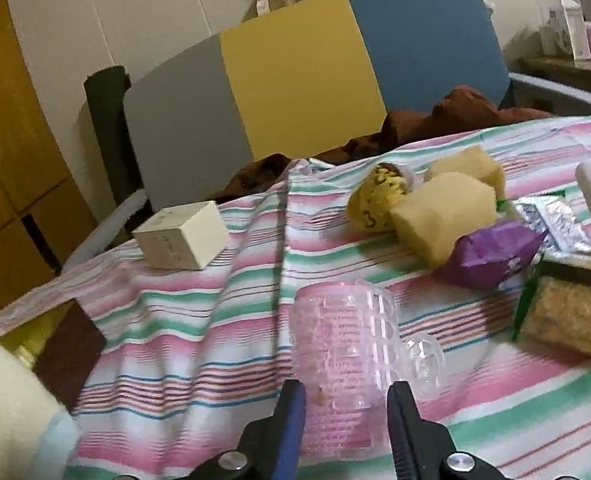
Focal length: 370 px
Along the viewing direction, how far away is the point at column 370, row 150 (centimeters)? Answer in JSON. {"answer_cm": 76.0}
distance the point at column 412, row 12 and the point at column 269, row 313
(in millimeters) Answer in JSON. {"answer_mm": 947}
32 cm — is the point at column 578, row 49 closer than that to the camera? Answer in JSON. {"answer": false}
